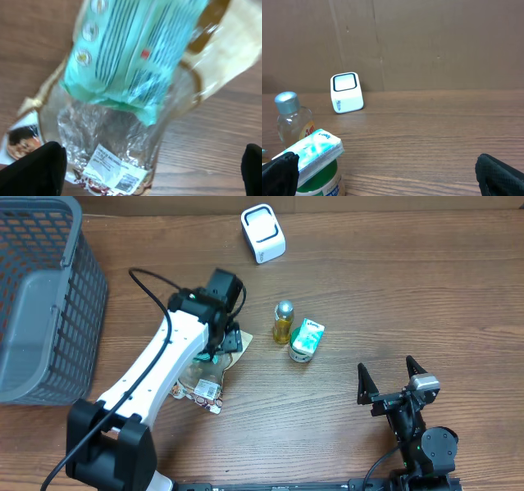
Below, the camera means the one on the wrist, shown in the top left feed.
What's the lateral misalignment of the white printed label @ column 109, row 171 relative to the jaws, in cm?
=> I'd say 3.4 cm to the left.
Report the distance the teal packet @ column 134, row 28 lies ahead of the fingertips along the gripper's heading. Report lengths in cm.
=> Approx. 7.1 cm.
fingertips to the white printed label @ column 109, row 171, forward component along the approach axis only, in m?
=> 0.064 m more.
